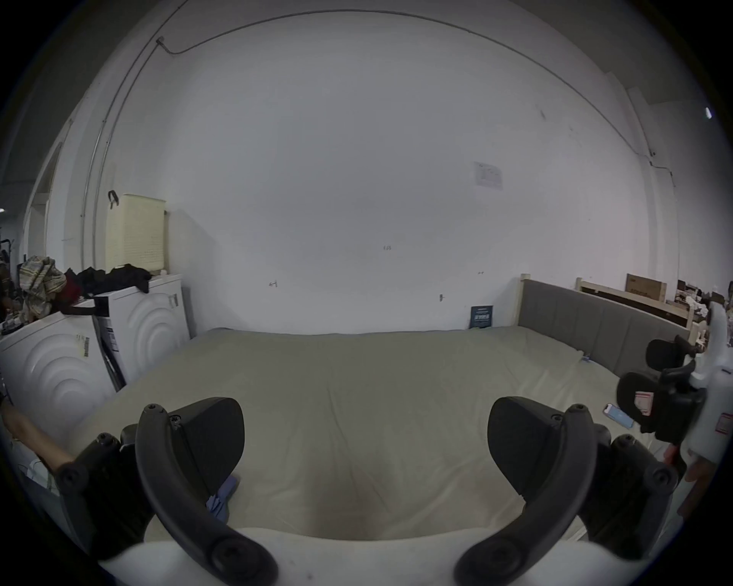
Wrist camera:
> Is point (220, 225) set back farther from the camera than point (322, 439)? Yes or no?
yes
> Range to point (481, 382)?
26.3 inches
> Which one's further back, point (365, 457) or point (374, 434)?
point (374, 434)
> Is point (425, 110) nearer than 90 inches to the camera or not? Yes or no?
yes
> What distance is point (491, 160) from the camera at?
43.2 inches
> Now find how far point (220, 225) is from point (425, 110).
56.9 inches
